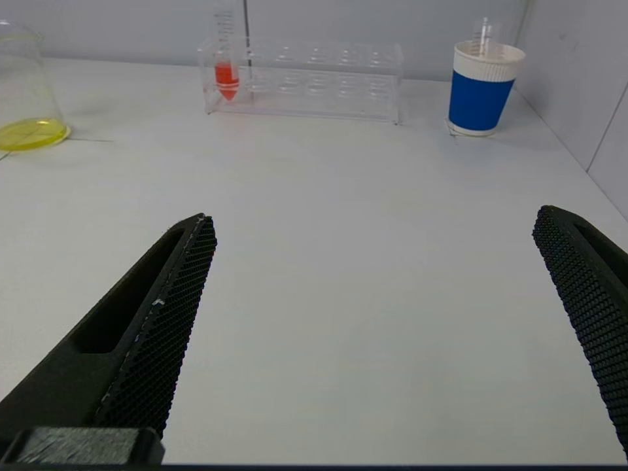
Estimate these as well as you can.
farther from camera (the red tube at column 226, row 74 vs point column 473, row 265) = The red tube at column 226, row 74
farther from camera (point column 159, row 122 vs point column 337, row 349) = Point column 159, row 122
farther from camera (point column 606, row 335 vs point column 344, row 434) = Point column 344, row 434
farther from camera (point column 504, row 396 vs point column 190, row 229) = Point column 504, row 396
3D dist the red tube at column 226, row 74 to point column 473, row 265 = 36.4 centimeters
point column 344, row 434 distance from point column 159, row 122 = 41.8 centimeters
